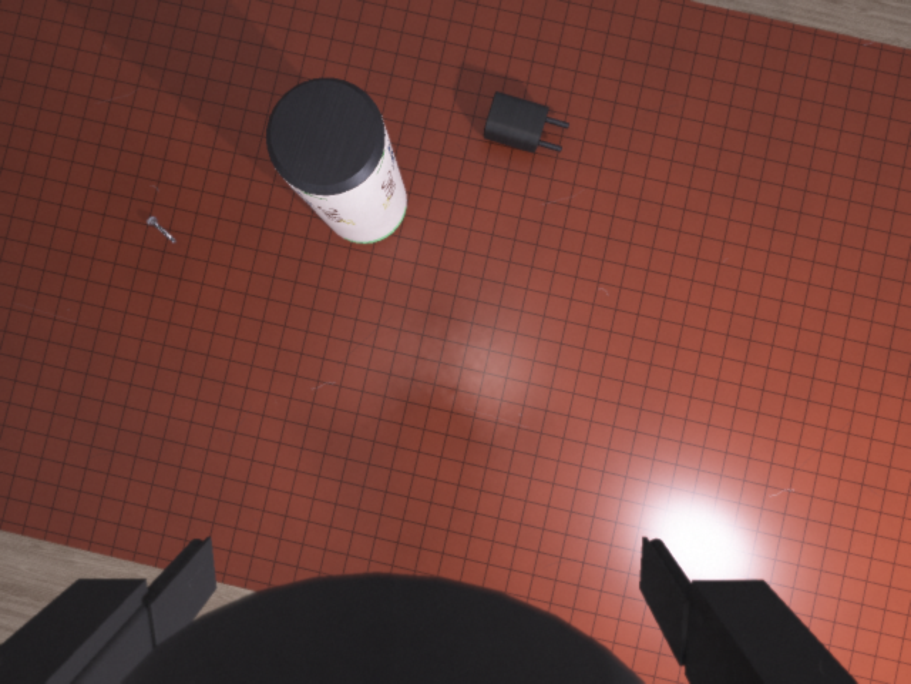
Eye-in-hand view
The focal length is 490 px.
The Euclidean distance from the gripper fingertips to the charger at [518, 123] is 0.332 meters.
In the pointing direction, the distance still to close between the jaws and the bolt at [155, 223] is 0.283 meters.
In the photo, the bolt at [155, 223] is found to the left of the gripper.
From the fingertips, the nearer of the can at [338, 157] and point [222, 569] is the can at [338, 157].
